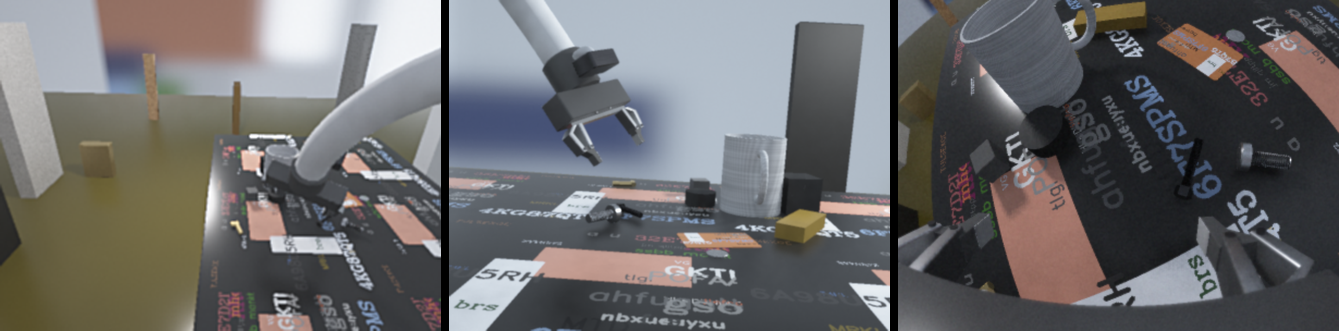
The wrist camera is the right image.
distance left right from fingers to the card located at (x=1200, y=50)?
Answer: right 102 millimeters
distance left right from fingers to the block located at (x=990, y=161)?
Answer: left 107 millimeters
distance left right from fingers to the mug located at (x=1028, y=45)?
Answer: left 60 millimeters
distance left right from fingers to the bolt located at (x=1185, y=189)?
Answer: right 61 millimeters
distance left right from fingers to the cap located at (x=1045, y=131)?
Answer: left 53 millimeters
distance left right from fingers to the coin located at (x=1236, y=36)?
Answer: right 148 millimeters
